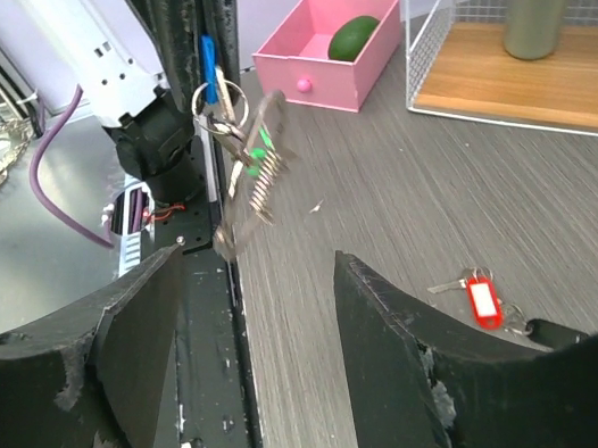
To put the red-tagged key at x=481, y=289 on the opposite side of the blue tag at x=208, y=44 in the camera's view, should it be moved right or left? Answer: left
Suppose I rotate this shot 90° counterclockwise to make it portrait. Will the red-tagged key at x=481, y=289 sit lower or higher in the frame than the blue tag at x=208, y=44? Answer: higher
Which is nearer to bumping into the bottom border of the picture: the blue tag at x=208, y=44 or the red-tagged key at x=481, y=289? Answer: the red-tagged key
